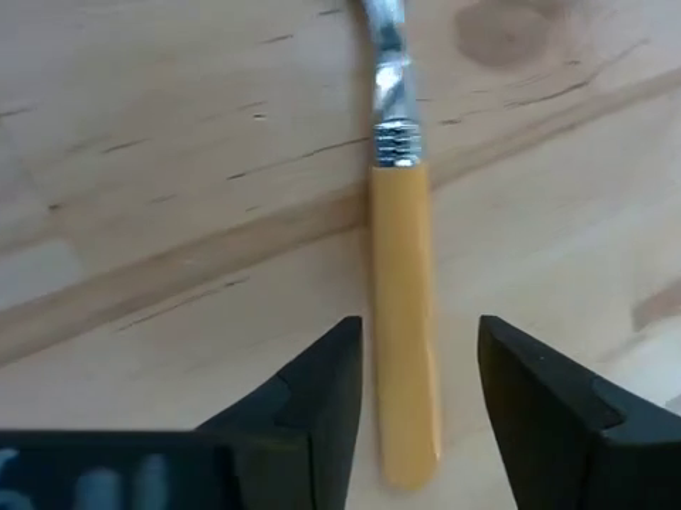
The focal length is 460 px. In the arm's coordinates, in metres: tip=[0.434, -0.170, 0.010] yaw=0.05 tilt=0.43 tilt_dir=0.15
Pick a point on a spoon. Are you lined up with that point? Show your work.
Spoon: pixel (403, 312)
Going straight down, the gripper lands at: (405, 319)
Gap right in the image ≈ 0.000 m
Gap up in the image ≈ 0.002 m
Image right, in the arm's axes = (cos(yaw), sin(yaw)) = (cos(0.05), sin(0.05)) = (0.999, 0.050)
Image up, in the arm's axes = (-sin(yaw), cos(yaw)) = (-0.050, 0.999)
Move = gap right × image right + gap up × image up = 0.000 × (0.999, 0.050) + 0.002 × (-0.050, 0.999) = (0.000, 0.002) m
Target = tip + move = (0.434, -0.170) + (0.000, 0.002) = (0.434, -0.168) m
Distance to move = √(0.000² + 0.002²) = 0.002 m
Lined up (within 0.02 m)? 0.002 < 0.02, so yes
